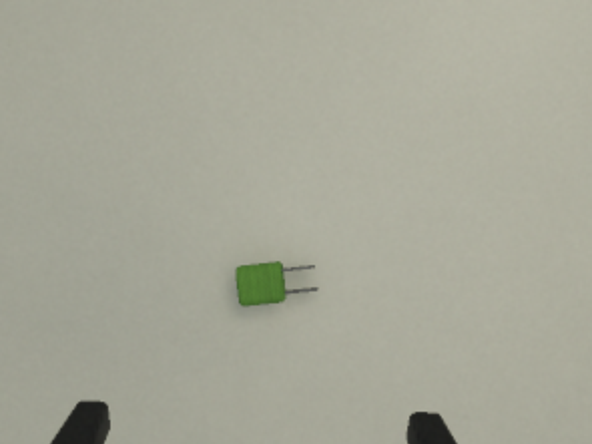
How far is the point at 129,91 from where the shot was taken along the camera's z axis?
1.063 feet

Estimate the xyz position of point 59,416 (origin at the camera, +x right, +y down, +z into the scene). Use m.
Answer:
(-0.147, 0.121, 0.322)

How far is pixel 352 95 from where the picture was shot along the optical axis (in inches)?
12.44

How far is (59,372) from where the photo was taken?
1.058 feet

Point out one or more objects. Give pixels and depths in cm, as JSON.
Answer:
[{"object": "plug", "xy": [265, 284], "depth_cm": 29.9}]

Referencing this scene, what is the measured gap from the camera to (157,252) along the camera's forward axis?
0.321 meters

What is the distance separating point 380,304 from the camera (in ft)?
1.024

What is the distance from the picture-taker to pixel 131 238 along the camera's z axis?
1.056ft

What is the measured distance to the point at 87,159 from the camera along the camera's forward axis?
0.325 metres

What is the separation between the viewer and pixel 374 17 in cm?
31.6
